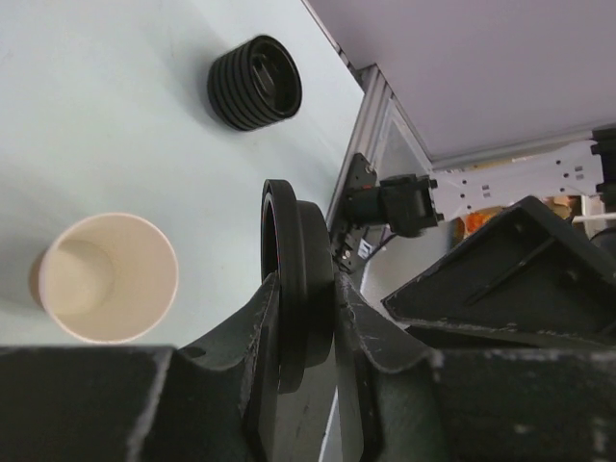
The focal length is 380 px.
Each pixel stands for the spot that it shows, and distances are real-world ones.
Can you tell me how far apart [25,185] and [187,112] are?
173 millimetres

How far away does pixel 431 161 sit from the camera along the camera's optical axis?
2.998 feet

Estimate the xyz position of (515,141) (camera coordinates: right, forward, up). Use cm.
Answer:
(44.3, 81.1, 20.2)

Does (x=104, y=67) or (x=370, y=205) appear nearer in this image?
(x=104, y=67)

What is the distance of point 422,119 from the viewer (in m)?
0.824

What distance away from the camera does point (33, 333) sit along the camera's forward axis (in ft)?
0.943

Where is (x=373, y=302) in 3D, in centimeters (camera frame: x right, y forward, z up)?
(11.0, 66.3, -12.1)

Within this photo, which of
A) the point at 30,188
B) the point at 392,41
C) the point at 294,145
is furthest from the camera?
the point at 392,41

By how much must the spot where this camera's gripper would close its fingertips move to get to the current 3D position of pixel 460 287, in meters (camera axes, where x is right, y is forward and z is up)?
(0.071, 0.023, -0.007)

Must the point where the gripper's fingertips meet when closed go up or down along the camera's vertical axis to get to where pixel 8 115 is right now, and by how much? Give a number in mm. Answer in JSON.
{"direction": "up", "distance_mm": 109}

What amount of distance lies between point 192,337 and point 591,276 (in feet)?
1.147

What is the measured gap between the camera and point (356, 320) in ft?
0.308

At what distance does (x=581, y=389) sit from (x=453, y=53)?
76.0 cm

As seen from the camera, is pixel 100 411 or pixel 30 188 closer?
pixel 100 411

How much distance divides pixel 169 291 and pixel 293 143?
12.35 inches

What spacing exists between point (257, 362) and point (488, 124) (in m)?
0.861

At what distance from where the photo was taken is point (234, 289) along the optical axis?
437mm

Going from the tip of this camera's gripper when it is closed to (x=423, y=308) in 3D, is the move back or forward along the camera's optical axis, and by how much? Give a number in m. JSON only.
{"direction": "forward", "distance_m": 0.022}

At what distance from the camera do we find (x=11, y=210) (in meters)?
0.283

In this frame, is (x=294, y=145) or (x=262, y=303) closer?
(x=262, y=303)

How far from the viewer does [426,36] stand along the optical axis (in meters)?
0.658

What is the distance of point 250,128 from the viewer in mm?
443

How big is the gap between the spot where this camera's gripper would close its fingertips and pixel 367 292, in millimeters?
516

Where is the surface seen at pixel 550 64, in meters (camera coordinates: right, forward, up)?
(0.414, 0.645, 0.293)

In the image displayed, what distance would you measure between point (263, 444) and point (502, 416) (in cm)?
5.7

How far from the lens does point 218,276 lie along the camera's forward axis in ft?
1.384

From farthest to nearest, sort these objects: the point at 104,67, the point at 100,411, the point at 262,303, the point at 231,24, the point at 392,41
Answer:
the point at 392,41 > the point at 231,24 > the point at 104,67 > the point at 262,303 > the point at 100,411
